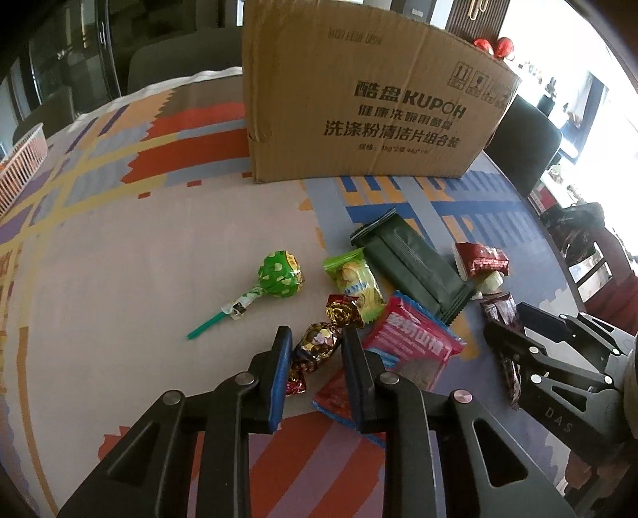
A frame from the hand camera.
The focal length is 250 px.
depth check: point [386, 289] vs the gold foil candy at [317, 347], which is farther point [386, 289]
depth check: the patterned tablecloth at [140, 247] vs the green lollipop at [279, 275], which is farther patterned tablecloth
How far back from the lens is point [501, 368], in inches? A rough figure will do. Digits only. 5
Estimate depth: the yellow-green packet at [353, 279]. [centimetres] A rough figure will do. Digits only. 14
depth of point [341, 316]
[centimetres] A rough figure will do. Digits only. 13
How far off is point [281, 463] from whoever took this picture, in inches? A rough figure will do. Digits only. 4
